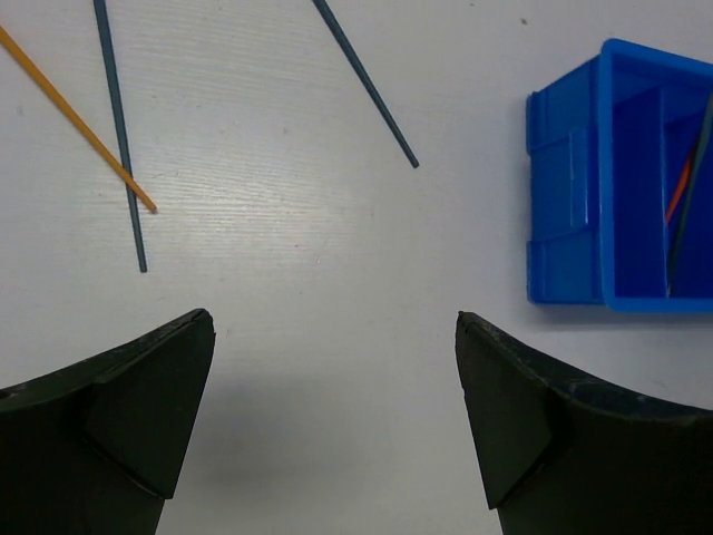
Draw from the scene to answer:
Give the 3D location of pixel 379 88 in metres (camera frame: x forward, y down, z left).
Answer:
(0.346, -0.145, -0.025)

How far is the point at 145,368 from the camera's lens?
0.332 feet

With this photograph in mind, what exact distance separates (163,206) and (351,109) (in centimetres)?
15.8

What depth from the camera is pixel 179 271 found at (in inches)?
11.61

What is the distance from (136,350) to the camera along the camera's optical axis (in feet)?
0.340

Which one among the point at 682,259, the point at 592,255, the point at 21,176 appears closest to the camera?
the point at 21,176

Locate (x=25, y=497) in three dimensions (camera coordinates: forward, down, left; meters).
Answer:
(0.067, 0.035, 0.050)

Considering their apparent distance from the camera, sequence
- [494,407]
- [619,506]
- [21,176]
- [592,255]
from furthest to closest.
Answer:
[592,255] → [21,176] → [494,407] → [619,506]

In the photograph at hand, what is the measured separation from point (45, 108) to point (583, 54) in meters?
0.453

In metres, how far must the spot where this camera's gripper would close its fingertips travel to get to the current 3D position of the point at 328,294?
0.177

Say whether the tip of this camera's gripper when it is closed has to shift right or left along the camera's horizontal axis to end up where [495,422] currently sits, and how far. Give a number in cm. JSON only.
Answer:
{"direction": "right", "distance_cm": 4.2}

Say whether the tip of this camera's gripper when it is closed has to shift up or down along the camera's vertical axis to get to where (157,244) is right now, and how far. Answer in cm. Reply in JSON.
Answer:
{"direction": "up", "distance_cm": 3.5}

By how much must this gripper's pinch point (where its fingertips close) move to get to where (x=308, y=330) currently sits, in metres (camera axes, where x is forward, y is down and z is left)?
(0.171, 0.026, 0.024)

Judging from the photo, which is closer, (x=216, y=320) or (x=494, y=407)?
(x=494, y=407)

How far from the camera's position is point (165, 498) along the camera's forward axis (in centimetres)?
11.3

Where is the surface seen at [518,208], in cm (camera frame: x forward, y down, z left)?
(38.3, -5.5, -15.0)

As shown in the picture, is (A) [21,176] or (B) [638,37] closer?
(A) [21,176]

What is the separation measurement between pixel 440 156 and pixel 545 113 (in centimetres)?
10.1

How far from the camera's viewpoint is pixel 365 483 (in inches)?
12.96

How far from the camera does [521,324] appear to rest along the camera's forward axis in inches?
14.92

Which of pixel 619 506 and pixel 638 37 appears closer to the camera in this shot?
pixel 619 506

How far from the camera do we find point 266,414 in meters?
0.309

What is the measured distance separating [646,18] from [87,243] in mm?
556

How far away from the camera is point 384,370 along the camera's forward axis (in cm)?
33.8

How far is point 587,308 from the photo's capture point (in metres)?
0.403

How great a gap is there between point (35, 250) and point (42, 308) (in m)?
0.036

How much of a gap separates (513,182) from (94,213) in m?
0.328
